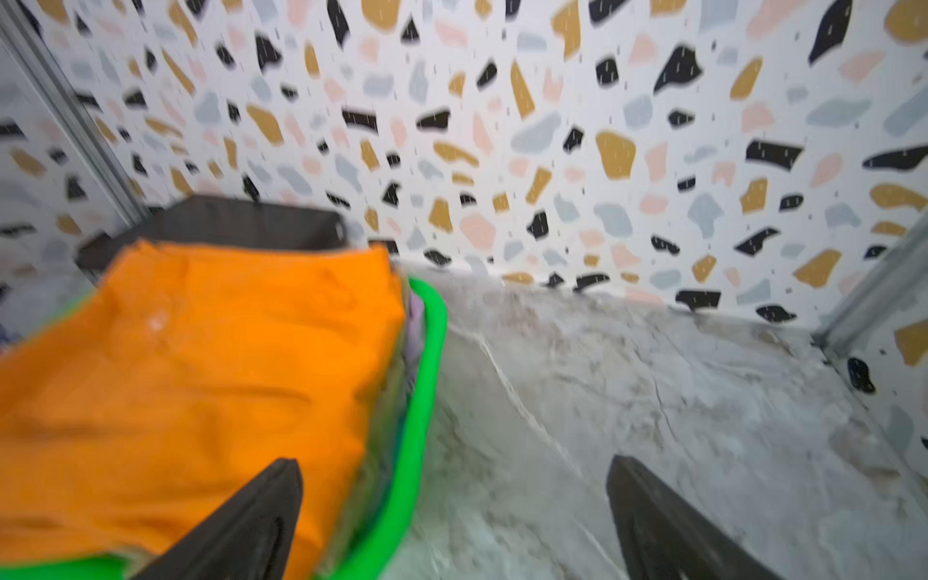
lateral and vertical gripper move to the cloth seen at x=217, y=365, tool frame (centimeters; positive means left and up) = [18, -7]
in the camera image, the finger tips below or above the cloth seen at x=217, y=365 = below
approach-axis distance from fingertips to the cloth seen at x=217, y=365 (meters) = 0.13
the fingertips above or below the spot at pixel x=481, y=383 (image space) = below
